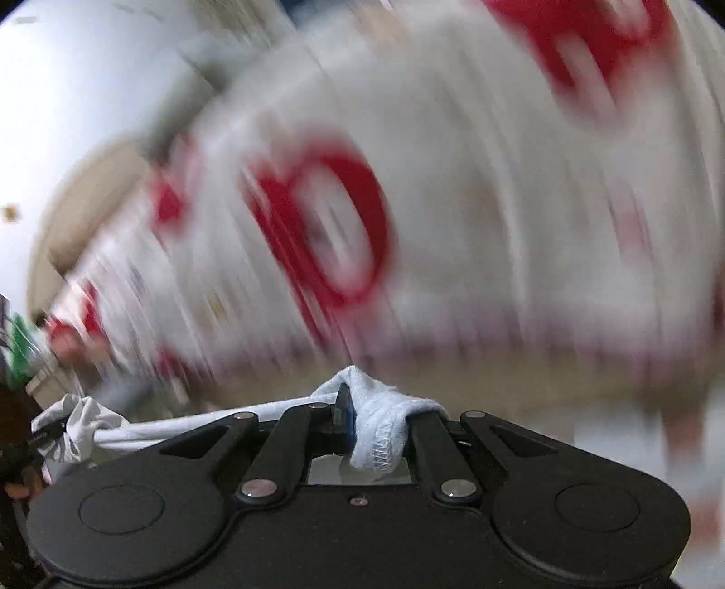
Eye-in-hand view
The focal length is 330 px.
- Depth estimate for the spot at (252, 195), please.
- It's roughly 41.6 centimetres from the lens.
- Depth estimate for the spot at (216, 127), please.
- It's roughly 41.5 centimetres from the lens.
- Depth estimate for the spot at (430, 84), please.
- It's roughly 27.0 centimetres from the lens.
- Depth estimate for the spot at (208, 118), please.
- It's roughly 42.3 centimetres from the lens.
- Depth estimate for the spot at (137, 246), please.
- It's roughly 58.8 centimetres from the lens.
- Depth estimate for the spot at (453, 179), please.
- It's roughly 29.6 centimetres from the lens.
